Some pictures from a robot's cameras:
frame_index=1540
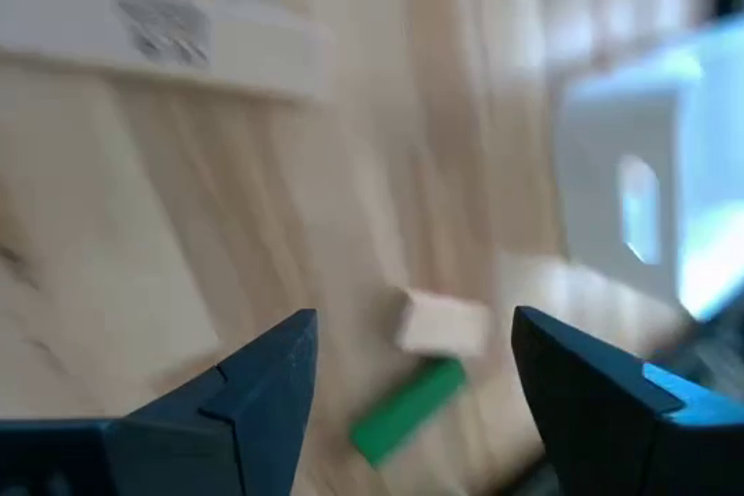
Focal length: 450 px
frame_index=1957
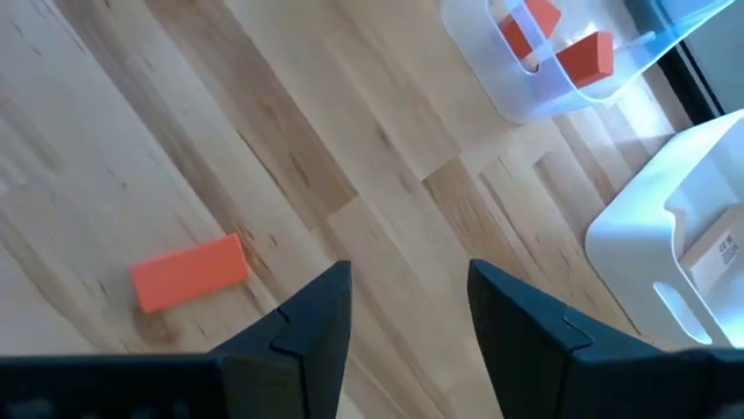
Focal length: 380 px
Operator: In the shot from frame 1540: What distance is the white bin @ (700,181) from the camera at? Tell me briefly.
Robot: Looks like 37 centimetres.
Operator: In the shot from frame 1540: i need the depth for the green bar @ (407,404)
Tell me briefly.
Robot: The camera is 25 centimetres from the green bar @ (407,404).
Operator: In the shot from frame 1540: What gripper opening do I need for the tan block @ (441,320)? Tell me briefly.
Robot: Around 3 centimetres across.
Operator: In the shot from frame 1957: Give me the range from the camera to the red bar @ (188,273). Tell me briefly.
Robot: Roughly 22 centimetres from the viewpoint.
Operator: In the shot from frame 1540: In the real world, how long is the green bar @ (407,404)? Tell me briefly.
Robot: I'd guess 8 centimetres.
